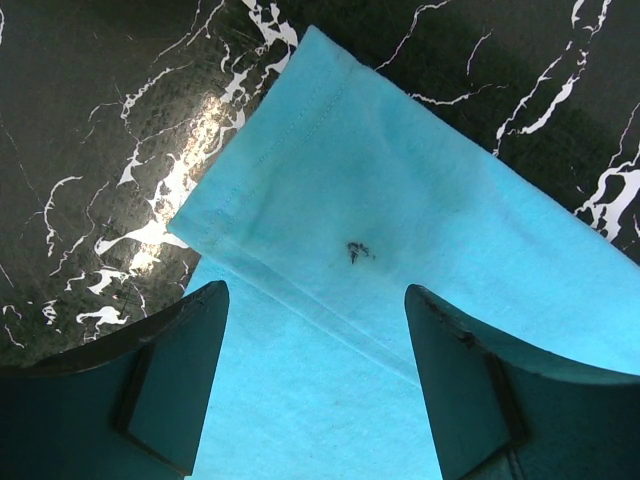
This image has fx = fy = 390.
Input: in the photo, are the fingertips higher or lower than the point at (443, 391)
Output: Higher
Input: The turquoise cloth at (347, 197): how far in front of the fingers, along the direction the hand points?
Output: 3.8 centimeters
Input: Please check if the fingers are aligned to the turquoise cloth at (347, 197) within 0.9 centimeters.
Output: No
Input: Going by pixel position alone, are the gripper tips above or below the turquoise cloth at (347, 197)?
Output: Below
